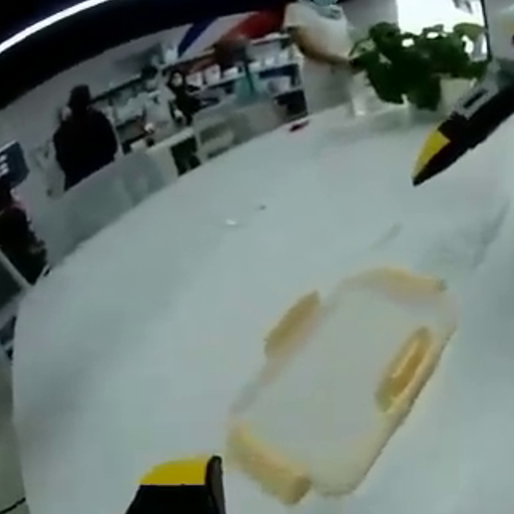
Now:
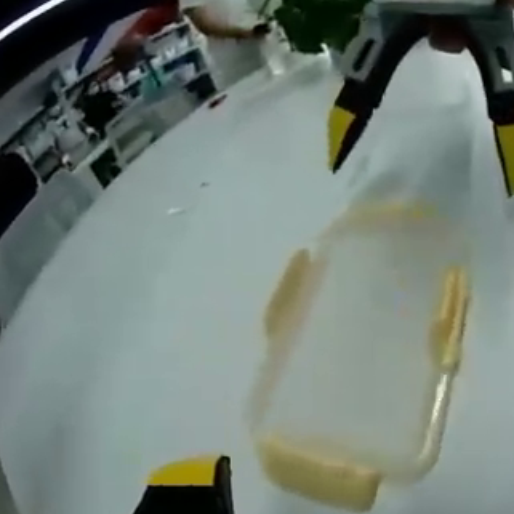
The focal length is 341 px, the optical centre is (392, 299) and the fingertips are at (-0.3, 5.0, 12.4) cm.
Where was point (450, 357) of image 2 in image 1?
[396, 409]
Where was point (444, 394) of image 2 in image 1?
[383, 438]
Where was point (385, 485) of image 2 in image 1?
[313, 491]
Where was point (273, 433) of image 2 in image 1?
[245, 426]
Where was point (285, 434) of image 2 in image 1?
[255, 430]
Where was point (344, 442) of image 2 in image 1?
[294, 449]
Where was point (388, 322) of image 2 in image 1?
[361, 368]
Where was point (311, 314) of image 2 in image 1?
[306, 345]
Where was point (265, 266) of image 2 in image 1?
[285, 296]
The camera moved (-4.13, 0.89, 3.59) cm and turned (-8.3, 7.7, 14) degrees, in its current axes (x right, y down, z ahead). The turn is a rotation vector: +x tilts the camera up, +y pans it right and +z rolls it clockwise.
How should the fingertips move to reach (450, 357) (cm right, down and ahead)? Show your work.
In image 1: (396, 409)
Lens distortion: small
Corrected for the turn = (396, 409) rotated by (8.3, -7.7, -14) degrees = (371, 359)
Shift in x = 371 − 450 = -79 px
Pixels from centre = 371 − 392 = -21 px
Depth = (focal length × move right − pixels from centre × move ahead) / shift = (341 × (-4.13) − (-21) × 3.59) / (-79) = (-1408.33 − (-75.39)) / (-79) = -1332.94 / (-79) = 16.9 cm
Right of the camera = (x − centre x) × depth / focal length = (450 − 392) × 16.9 / 341 = 2.9 cm
Down from the camera = (y − centre y) × depth / focal length = (357 − 299) × 16.9 / 341 = 2.9 cm
From the fingertips = (right, down, depth) − fingertips = (2.9, 2.9, 16.9) − (-0.3, 5.0, 12.4) = (3.2, -2.1, 4.5) cm
Between the fingers? no
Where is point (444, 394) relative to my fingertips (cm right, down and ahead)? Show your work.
In image 1: (383, 438)
Lens distortion: small
Corrected for the turn = (383, 438) rotated by (8.3, -7.7, -14) degrees = (365, 388)
Shift in x = 365 − 444 = -79 px
Pixels from centre = 365 − 392 = -27 px
Depth = (focal length × move right − pixels from centre × move ahead) / shift = (341 × (-4.13) − (-27) × 3.59) / (-79) = (-1408.33 − (-96.93)) / (-79) = -1311.4 / (-79) = 16.6 cm
Right of the camera ≈ 2.6 cm
Down from the camera ≈ 4.8 cm
From the fingertips = (right, down, depth) − fingertips = (2.6, 4.8, 16.6) − (-0.3, 5.0, 12.4) = (2.9, -0.2, 4.2) cm
Between the fingers? no
